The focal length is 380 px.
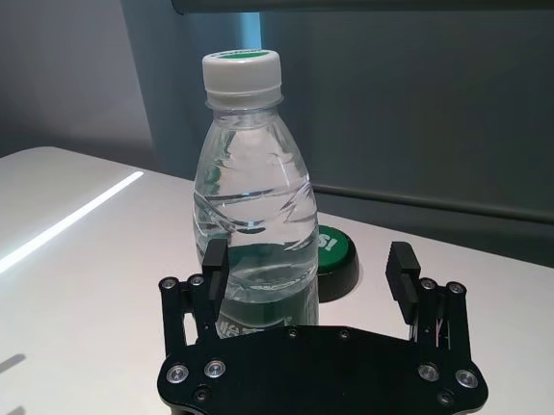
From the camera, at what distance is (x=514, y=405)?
242 mm

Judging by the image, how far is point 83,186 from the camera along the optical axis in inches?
21.27

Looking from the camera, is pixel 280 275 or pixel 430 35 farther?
pixel 430 35

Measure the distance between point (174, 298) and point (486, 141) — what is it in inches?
31.99

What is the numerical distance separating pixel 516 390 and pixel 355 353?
0.22m

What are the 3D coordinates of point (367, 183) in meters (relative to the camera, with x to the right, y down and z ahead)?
(0.226, -0.060, 0.942)

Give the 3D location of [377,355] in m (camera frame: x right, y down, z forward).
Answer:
(0.028, 0.041, 0.105)

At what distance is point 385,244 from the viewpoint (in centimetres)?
39.3

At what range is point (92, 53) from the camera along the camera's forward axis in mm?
570

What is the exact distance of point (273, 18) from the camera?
82.3 centimetres

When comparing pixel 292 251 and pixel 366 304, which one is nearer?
pixel 292 251

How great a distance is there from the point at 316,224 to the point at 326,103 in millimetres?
760

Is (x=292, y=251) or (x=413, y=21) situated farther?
(x=413, y=21)

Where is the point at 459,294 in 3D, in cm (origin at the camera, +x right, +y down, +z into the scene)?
(6.7, 3.2, 13.8)

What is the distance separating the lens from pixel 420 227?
75.1cm

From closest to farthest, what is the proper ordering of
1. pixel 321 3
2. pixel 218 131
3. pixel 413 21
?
pixel 218 131 → pixel 321 3 → pixel 413 21

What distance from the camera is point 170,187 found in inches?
20.67

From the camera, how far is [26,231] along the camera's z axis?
0.45m

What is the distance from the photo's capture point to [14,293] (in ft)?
1.17

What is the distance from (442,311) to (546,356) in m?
0.20

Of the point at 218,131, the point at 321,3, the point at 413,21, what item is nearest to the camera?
the point at 218,131

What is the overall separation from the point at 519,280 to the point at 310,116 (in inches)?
25.81

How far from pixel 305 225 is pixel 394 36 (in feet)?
2.36
